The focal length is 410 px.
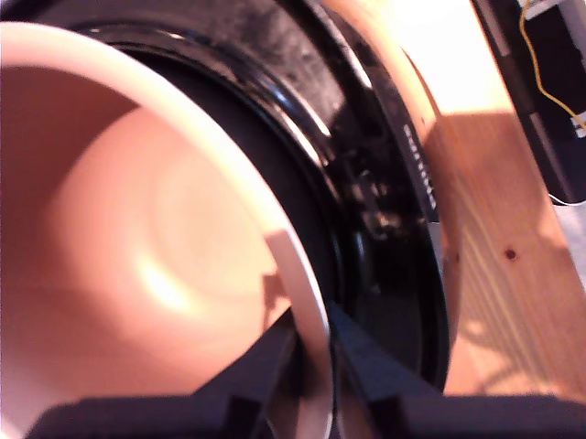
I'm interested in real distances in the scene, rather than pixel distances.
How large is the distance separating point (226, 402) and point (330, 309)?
0.066 meters

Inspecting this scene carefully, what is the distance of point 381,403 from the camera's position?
6.9 cm

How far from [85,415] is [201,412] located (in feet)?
0.052

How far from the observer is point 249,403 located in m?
0.072

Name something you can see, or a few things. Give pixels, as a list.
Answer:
- yellow cable [537, 71]

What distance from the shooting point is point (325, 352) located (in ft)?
0.351

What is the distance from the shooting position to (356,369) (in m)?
0.088

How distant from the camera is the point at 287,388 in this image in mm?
97

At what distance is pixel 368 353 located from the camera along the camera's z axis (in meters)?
0.095

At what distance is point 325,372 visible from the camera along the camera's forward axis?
0.108 m

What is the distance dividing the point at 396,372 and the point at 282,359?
25 millimetres

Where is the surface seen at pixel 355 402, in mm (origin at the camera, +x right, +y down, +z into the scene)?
(12, 38, 85)

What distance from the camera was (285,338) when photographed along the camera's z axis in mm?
103

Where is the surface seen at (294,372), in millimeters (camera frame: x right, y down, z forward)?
(0, 39, 105)
